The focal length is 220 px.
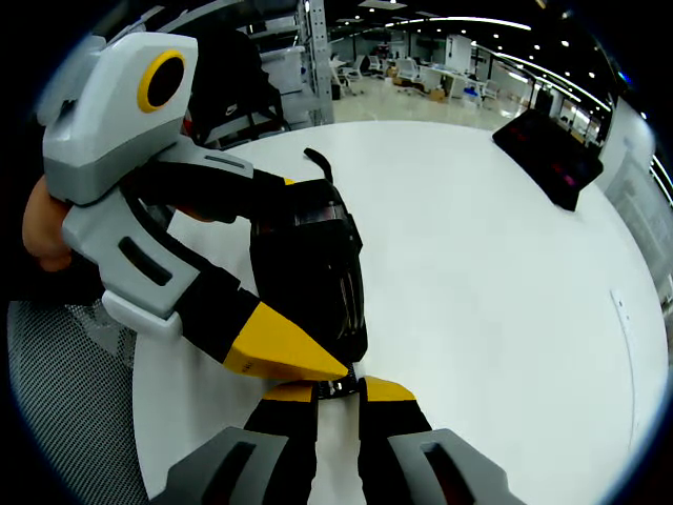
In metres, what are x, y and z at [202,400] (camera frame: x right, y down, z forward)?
(-0.101, 0.098, 0.120)

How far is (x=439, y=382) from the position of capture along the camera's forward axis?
122mm

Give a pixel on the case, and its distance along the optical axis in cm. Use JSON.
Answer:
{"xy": [310, 263], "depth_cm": 8.7}

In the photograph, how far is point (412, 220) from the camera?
20.3 centimetres

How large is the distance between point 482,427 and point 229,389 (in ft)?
0.58

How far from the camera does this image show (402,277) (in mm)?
169

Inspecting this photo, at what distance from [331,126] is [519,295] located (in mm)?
405

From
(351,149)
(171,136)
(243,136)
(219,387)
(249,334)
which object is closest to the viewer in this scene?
(249,334)

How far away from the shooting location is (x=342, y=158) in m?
0.28

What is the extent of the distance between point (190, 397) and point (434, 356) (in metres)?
0.18

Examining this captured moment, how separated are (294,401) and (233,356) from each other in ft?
0.11

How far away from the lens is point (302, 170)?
275mm

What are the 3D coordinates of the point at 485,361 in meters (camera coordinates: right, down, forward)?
(0.104, 0.067, 0.124)

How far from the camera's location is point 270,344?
7.3cm

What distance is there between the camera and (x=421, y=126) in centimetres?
35.5

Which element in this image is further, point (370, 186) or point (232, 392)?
point (370, 186)

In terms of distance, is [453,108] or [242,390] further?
[453,108]

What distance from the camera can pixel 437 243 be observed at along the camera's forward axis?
7.30 inches
